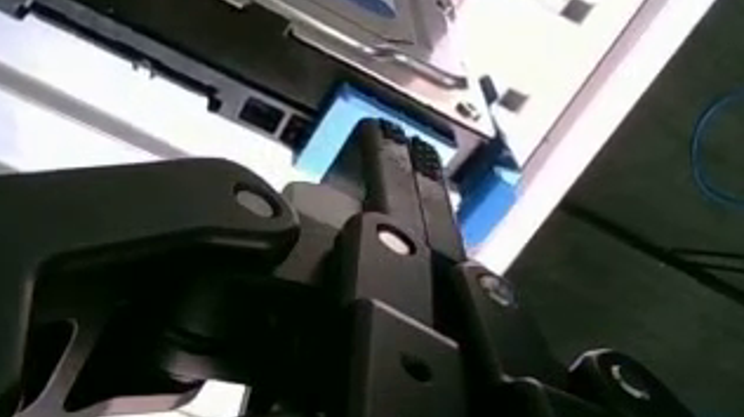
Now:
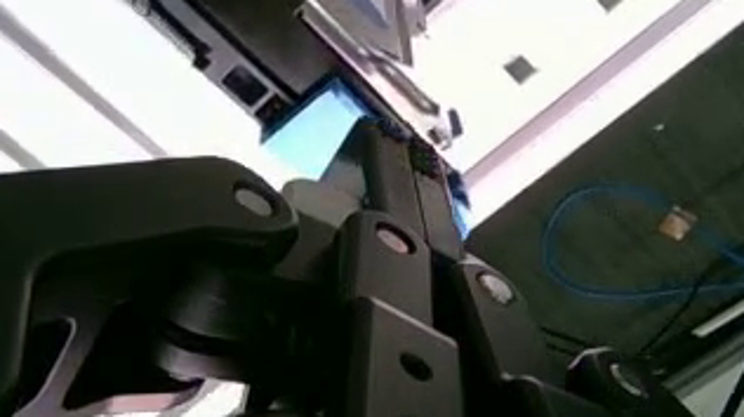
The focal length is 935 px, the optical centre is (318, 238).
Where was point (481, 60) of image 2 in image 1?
[536, 12]
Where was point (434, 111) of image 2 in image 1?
[461, 85]
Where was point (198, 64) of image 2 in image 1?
[213, 107]
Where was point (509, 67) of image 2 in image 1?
[565, 11]
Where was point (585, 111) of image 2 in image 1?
[657, 31]
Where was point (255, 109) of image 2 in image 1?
[278, 134]
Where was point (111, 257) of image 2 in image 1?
on the gripper
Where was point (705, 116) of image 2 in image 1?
out of view
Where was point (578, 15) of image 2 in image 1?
out of view
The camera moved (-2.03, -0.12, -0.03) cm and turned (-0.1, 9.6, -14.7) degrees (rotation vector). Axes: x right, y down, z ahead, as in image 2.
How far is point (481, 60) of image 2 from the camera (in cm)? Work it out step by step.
In image 1: (536, 12)
Lens distortion: small
Without the rotation = (536, 12) rotated by (0.1, -9.6, 14.7) degrees = (426, 58)
Shift in x = 426 - 481 = -55 px
Pixels from centre = 426 - 318 = 108 px
Depth = (focal length * move right - pixels from centre * move ahead) / shift = (935 * (-2.03) - 108 * (-0.03)) / (-55) = (-1898.05 - (-3.24)) / (-55) = -1894.81 / (-55) = 34.5 cm
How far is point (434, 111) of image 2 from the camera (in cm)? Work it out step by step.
In image 1: (461, 85)
Lens distortion: small
Without the rotation = (461, 85) rotated by (0.1, -9.6, 14.7) degrees = (339, 106)
Shift in x = 339 - 434 = -95 px
Pixels from centre = 339 - 318 = 21 px
Depth = (focal length * move right - pixels from centre * move ahead) / shift = (935 * (-2.03) - 21 * (-0.03)) / (-95) = (-1898.05 - (-0.63)) / (-95) = -1897.42 / (-95) = 20.0 cm
